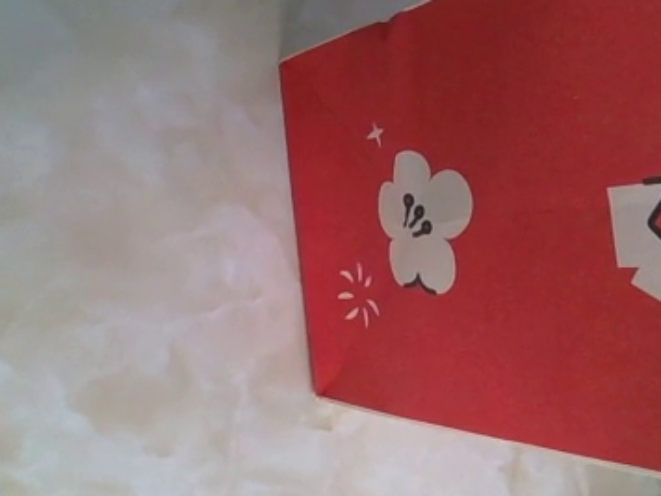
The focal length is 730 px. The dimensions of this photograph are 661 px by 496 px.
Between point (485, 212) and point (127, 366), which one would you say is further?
point (127, 366)

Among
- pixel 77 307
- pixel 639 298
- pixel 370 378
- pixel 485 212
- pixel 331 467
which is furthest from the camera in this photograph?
pixel 331 467

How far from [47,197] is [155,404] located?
0.210ft

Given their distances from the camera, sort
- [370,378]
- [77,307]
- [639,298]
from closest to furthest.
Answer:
[639,298]
[77,307]
[370,378]

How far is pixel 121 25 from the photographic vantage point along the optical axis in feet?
0.655

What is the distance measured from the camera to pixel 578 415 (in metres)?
0.162

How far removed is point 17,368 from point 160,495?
0.055 m

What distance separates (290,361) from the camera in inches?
9.24

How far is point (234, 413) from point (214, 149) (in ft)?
0.260

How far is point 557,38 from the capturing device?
5.88 inches

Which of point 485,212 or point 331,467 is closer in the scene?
point 485,212

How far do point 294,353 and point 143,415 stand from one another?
0.052 meters

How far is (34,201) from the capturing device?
187 millimetres

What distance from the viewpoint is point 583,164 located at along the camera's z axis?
150 mm

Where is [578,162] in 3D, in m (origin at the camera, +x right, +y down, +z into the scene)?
(0.052, -0.018, 0.151)

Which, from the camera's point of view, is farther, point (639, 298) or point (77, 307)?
point (77, 307)

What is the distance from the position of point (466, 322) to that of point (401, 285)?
0.078 feet

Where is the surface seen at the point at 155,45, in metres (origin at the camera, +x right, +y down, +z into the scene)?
(-0.050, -0.058, 0.206)

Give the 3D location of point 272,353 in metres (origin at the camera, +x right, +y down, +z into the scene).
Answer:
(-0.018, 0.033, 0.230)

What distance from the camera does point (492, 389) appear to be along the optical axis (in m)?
0.180

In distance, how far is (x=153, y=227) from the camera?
0.677 feet

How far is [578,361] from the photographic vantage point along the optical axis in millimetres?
160

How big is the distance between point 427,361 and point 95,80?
4.61 inches
